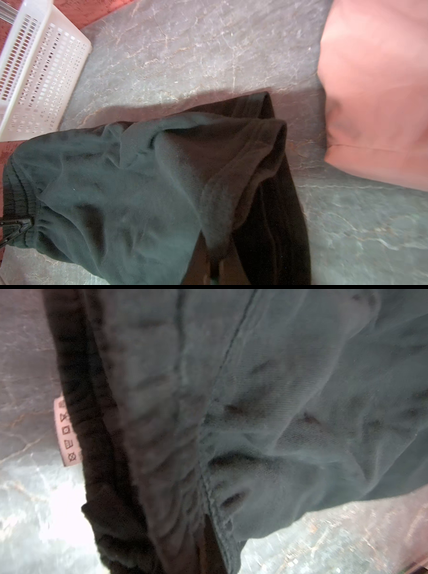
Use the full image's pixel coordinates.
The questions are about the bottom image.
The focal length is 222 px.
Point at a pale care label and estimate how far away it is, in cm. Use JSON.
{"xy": [66, 433], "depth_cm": 13.0}
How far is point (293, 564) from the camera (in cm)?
25.5
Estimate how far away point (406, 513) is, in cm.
38.8
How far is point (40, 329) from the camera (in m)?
0.126
